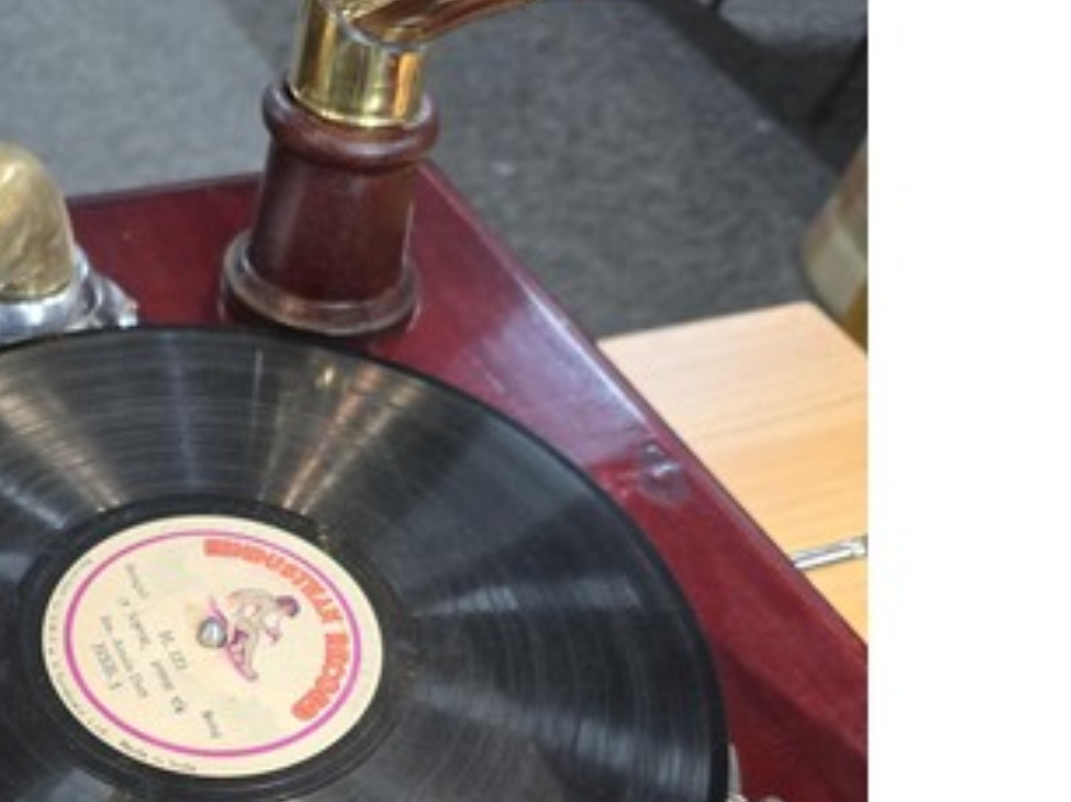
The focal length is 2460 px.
**Question:** If I'm looking through this camera, how far away is the black vinyl record at (x=204, y=751)?
**Answer:** 583 millimeters

**Question:** Please tell me the depth of the record label at (x=211, y=646) as seen from the camera.
**Answer:** 609 millimeters

**Question:** What's the range from the camera to the point at (x=82, y=478)?
**Answer:** 638 millimeters

**Question:** Estimate depth: the point at (x=253, y=607).
**Answer:** 618 millimeters

